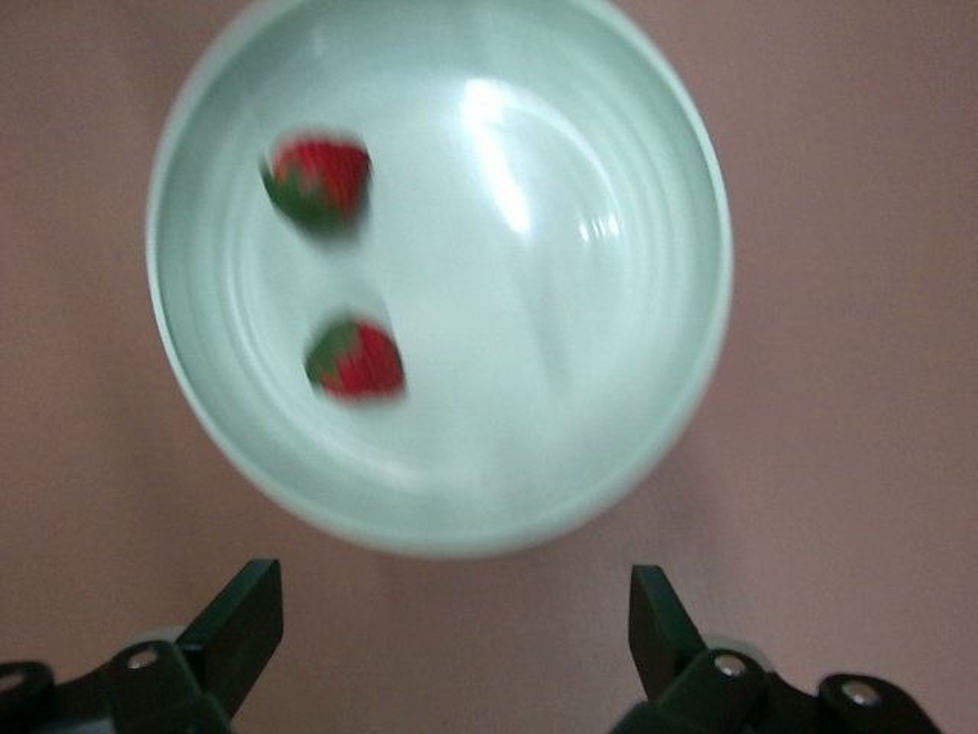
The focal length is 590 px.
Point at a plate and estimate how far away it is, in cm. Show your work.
Position in the image: (612, 306)
Opposite edges: (148, 279), (731, 279)
Apparent span = 731 − 148 = 583 px
Actual span ≈ 19.8 cm
Distance = focal length × actual span / apparent span = 590 × 19.8 / 583 = 20.0 cm
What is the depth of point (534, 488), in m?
0.221
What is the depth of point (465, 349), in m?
0.222
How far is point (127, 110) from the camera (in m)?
0.222
